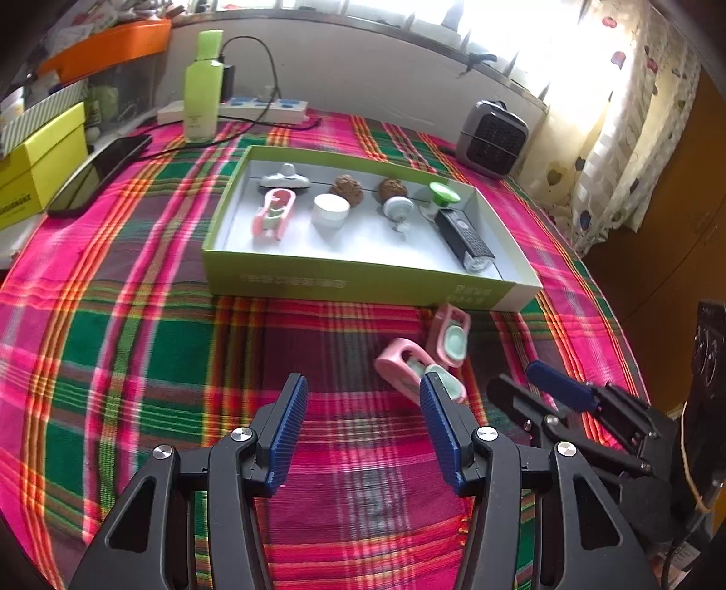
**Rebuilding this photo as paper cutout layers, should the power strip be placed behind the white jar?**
yes

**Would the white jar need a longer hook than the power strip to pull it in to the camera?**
no

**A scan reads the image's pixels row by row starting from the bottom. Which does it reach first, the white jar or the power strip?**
the white jar

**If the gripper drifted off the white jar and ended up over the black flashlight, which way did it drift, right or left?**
right

